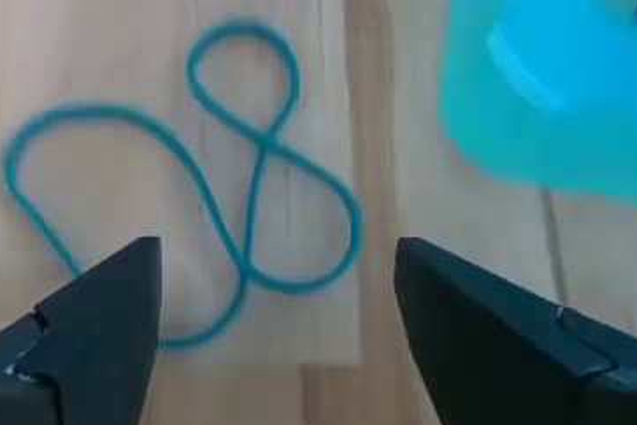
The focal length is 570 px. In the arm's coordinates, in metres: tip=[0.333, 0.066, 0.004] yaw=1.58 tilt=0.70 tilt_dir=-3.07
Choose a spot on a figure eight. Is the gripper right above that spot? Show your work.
Figure eight: at (204, 192)
Spot straight below the gripper: (289, 280)
Gap right in the image ≈ -0.019 m
Gap up in the image ≈ 0.020 m
Image right, in the arm's axes = (cos(yaw), sin(yaw)) = (cos(1.58), sin(1.58)) = (-0.009, 1.000)
Image up, in the arm's axes = (-sin(yaw), cos(yaw)) = (-1.000, -0.009)
Move = gap right × image right + gap up × image up = -0.019 × (-0.009, 1.000) + 0.020 × (-1.000, -0.009) = (-0.020, -0.019) m
Goal = tip + move = (0.333, 0.066) + (-0.020, -0.019) = (0.313, 0.047) m
Distance to move = √((-0.020)² + (-0.019)²) = 0.028 m
Lined up (within 0.02 m)? 0.028 ≥ 0.02, so no
